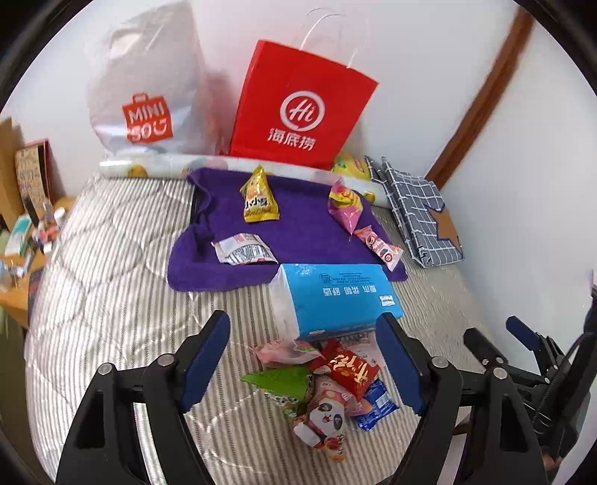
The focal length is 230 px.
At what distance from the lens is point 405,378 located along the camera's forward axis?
0.07 meters

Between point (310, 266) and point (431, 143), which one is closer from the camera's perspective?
point (310, 266)

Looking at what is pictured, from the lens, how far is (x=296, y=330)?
0.726 ft

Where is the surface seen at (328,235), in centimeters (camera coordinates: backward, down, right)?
(-40.5, -3.3, 4.5)

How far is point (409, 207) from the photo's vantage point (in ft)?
1.58

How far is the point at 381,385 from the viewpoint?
0.817 feet

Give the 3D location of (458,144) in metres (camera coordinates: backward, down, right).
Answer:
(-0.597, -0.381, 0.540)

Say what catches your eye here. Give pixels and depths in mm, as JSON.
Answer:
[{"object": "pink stick pack", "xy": [379, 248], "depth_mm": 371}, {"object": "pink-yellow bag", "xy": [345, 205], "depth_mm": 397}, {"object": "white-red packet", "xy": [243, 254], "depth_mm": 278}, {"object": "blue tissue pack", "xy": [336, 299], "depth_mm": 251}, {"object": "purple towel", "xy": [299, 231], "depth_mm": 384}, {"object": "yellow triangular snack", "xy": [258, 198], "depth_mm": 343}]

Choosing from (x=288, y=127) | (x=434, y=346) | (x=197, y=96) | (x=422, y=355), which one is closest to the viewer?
(x=422, y=355)

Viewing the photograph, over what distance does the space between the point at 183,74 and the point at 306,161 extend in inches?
12.21

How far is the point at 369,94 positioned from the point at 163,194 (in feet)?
1.38

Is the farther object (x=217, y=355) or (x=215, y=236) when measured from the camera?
(x=215, y=236)

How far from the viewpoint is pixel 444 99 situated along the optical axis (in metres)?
0.49

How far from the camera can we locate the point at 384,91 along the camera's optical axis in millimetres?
466

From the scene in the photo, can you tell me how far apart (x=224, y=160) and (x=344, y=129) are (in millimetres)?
246

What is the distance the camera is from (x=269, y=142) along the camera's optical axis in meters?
0.42

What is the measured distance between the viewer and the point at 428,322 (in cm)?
36.6

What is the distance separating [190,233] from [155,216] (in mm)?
103
